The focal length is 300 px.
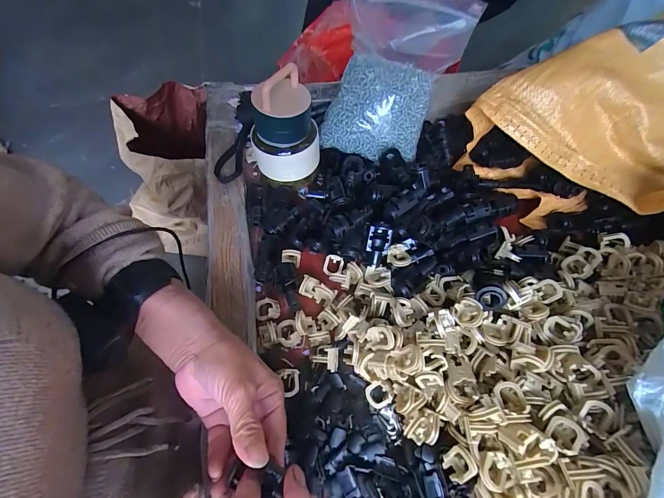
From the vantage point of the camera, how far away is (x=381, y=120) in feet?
1.185

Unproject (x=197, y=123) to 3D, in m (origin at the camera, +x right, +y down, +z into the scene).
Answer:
(-0.358, -0.335, 0.798)

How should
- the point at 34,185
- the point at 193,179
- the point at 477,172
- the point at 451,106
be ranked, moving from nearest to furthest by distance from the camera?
1. the point at 34,185
2. the point at 477,172
3. the point at 451,106
4. the point at 193,179

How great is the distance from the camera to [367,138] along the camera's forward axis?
1.234 ft

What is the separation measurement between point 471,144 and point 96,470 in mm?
488

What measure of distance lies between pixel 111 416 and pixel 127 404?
1.6 cm

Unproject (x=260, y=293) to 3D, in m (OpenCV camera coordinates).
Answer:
(-0.079, 0.049, 0.333)

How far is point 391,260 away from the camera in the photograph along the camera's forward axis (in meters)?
0.328

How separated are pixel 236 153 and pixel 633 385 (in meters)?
0.442

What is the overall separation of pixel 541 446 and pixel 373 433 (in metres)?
0.129

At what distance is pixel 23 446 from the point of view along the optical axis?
0.479ft

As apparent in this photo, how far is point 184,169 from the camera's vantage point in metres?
0.611

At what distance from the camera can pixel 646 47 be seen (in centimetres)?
32.4

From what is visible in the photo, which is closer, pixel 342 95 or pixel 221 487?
pixel 221 487

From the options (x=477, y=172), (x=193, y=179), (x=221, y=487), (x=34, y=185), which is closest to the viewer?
(x=221, y=487)

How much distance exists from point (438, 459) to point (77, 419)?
265 millimetres

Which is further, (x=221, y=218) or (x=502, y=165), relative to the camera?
(x=502, y=165)

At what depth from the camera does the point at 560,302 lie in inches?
12.12

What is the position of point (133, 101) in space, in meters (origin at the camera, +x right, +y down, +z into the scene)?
(-0.429, -0.319, 0.647)

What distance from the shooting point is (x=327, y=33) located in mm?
641

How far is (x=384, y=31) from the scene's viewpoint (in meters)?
0.369

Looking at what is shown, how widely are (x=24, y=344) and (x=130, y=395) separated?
0.410 ft

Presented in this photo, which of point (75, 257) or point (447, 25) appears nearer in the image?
point (75, 257)
